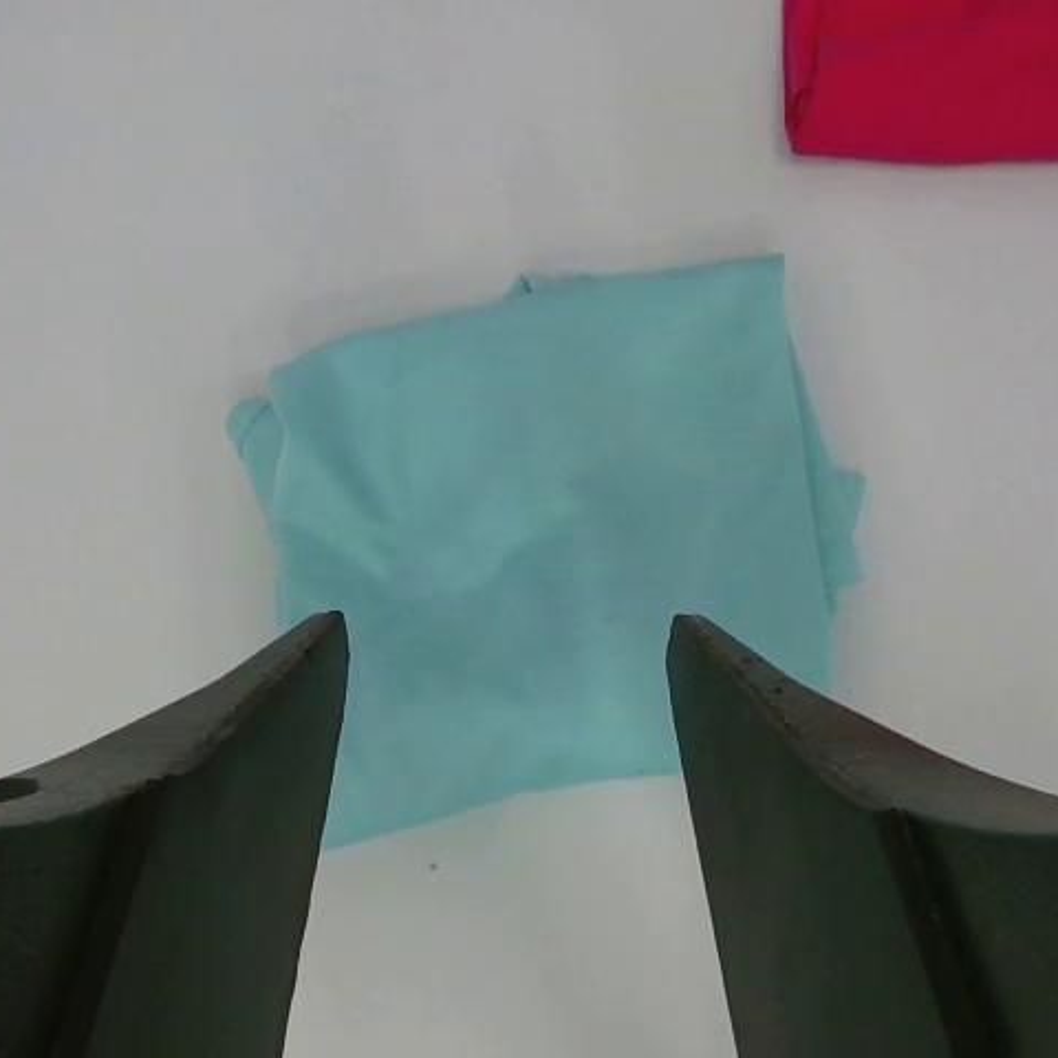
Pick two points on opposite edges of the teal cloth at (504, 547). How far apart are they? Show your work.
Actual size ≈ 22.9 cm
Opposite edges: (278, 601), (836, 470)
Size in pixels = sqrt((836 - 278)^2 + (601 - 470)^2) = 573 px
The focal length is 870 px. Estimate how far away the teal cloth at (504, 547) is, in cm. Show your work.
Distance = focal length * actual size / size in pixels = 870 * 22.9 / 573 = 34.8 cm
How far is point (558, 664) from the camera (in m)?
0.337
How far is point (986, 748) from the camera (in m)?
0.334
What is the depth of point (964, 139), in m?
0.342
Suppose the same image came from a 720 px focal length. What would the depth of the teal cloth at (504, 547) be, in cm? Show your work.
Distance = focal length * actual size / size in pixels = 720 * 22.9 / 573 = 28.8 cm
